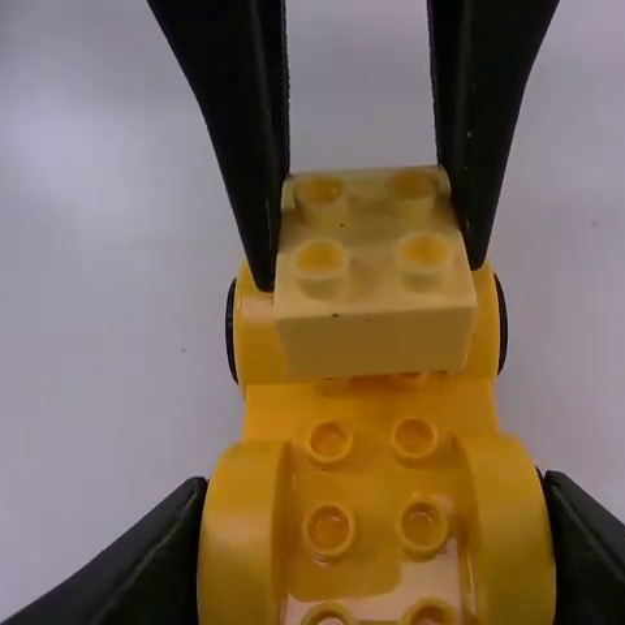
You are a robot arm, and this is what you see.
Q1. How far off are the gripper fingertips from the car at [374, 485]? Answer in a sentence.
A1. From the fingertips, the distance to the car at [374, 485] comes to 4 mm.

